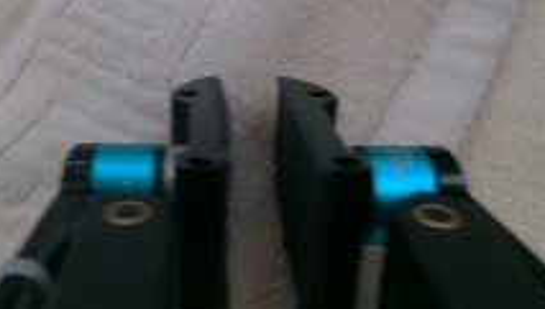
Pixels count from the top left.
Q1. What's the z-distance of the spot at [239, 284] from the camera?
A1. Maybe 0.094 m.

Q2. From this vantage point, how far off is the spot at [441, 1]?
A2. Roughly 0.144 m.

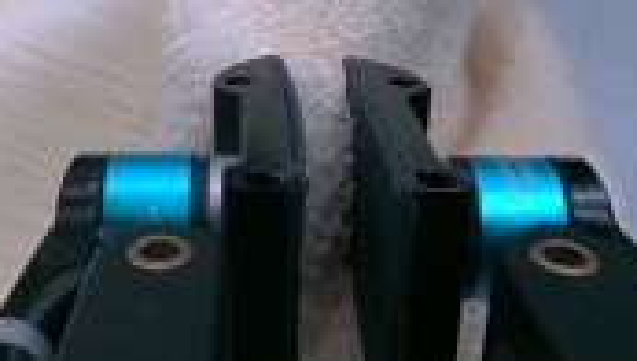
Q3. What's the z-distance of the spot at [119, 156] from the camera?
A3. Maybe 0.088 m.

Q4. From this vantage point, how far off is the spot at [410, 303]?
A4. Roughly 0.085 m.

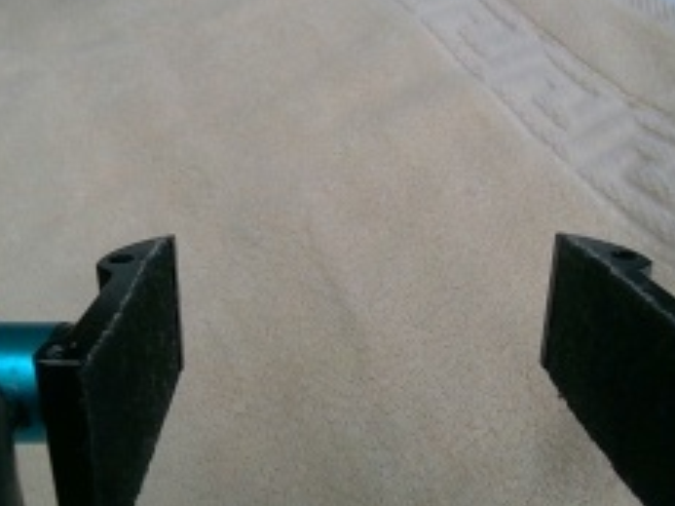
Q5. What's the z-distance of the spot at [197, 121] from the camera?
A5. Maybe 0.228 m.

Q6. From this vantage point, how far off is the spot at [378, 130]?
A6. Roughly 0.227 m.

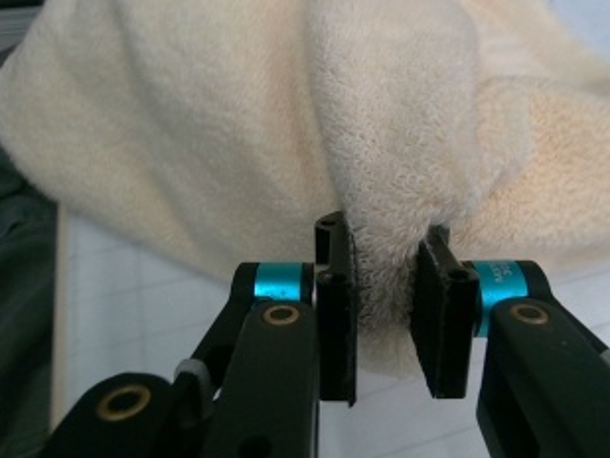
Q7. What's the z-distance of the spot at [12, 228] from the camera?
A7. Maybe 0.261 m.

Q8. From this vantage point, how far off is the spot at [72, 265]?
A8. Roughly 0.172 m.

